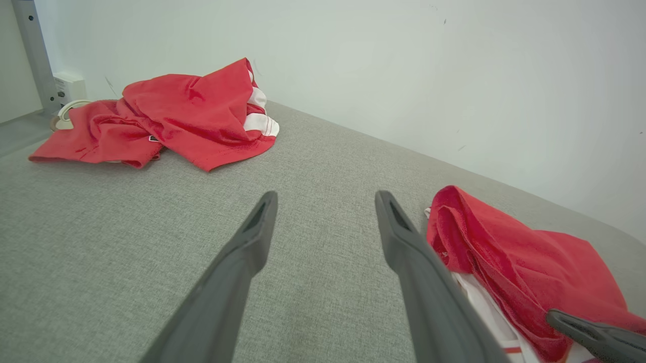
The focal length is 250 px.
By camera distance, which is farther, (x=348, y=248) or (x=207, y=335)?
(x=348, y=248)

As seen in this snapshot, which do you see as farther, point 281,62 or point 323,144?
point 281,62

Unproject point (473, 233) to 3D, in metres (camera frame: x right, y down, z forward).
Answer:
(0.141, 0.055, 0.222)

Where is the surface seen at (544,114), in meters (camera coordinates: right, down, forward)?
(0.516, -0.135, 0.544)

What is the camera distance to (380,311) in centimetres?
18.2

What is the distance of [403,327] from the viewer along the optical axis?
0.177 m

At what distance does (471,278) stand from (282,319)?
16.1 cm

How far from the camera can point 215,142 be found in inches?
10.34

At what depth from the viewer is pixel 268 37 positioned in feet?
1.874

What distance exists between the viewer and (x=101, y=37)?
0.636 meters

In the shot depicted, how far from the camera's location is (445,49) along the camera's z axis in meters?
0.523

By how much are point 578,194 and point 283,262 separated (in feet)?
2.693

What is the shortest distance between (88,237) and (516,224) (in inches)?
14.29

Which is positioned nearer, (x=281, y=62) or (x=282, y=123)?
(x=282, y=123)

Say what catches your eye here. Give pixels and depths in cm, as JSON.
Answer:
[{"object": "garment", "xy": [217, 126], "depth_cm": 26.0}]

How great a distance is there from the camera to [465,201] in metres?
0.233

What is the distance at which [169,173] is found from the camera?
23.6 centimetres

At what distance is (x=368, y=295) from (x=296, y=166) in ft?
0.517
